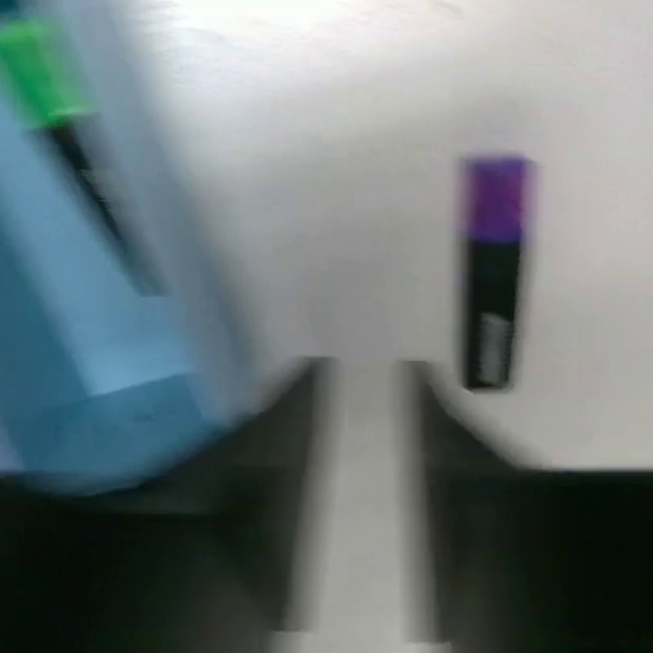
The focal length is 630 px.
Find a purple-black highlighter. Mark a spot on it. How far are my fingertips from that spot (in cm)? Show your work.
Where the fingertips would meet: pixel (364, 373), depth ≈ 14.9 cm
Purple-black highlighter: pixel (497, 178), depth ≈ 24.3 cm
Forward = object depth - fingertip depth = 24.3 - 14.9 = 9.4 cm
Right of the fingertips ≈ 4.8 cm
Down from the fingertips ≈ -6.5 cm
Straight-line distance = √(forward² + right² + down²) = √(9.4² + 4.8² + (-6.5)²) = 12.4 cm
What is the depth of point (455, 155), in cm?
25.4
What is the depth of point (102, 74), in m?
0.203
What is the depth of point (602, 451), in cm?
31.7
